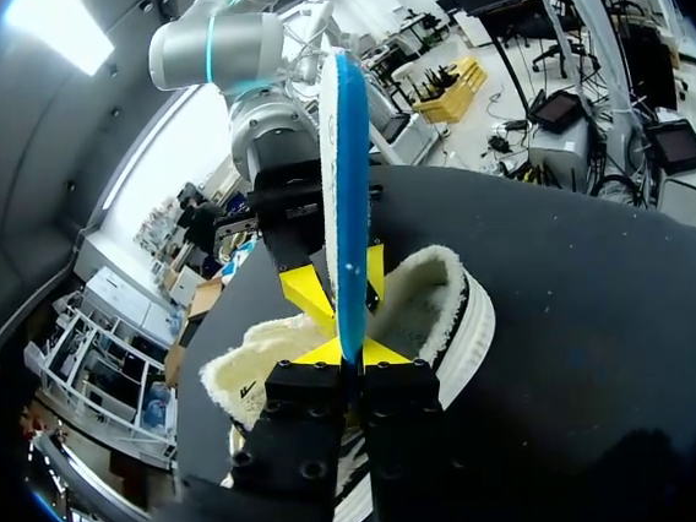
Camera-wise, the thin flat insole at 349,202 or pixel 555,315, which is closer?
thin flat insole at 349,202

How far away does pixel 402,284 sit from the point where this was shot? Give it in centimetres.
17.0

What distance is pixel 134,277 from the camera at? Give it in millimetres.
3378

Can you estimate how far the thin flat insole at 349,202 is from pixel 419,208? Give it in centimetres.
22.4

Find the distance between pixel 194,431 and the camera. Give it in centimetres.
33.2

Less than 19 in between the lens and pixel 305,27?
No.

